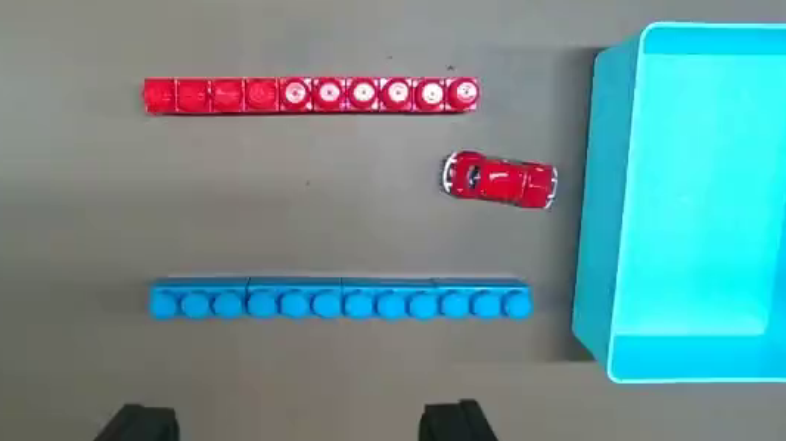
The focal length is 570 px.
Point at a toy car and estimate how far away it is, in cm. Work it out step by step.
Position in the image: (500, 180)
Edge pixels: (443, 171), (555, 187)
Span in the image = √((555 − 443)² + (187 − 171)²) = 113 px
Actual span ≈ 11.1 cm
Distance from the camera = focal length × actual span ÷ span in the image = 570 × 11.1 ÷ 113 = 56.0 cm
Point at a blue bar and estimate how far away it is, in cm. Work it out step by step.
Position in the image: (341, 303)
Edge pixels: (149, 297), (533, 297)
Span in the image = 533 − 149 = 384 px
Actual span ≈ 37.6 cm
Distance from the camera = focal length × actual span ÷ span in the image = 570 × 37.6 ÷ 384 = 55.8 cm
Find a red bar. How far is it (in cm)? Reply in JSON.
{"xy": [310, 95], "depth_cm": 52.8}
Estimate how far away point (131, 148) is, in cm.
57.3
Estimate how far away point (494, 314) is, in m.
0.566
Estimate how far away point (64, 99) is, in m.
0.562
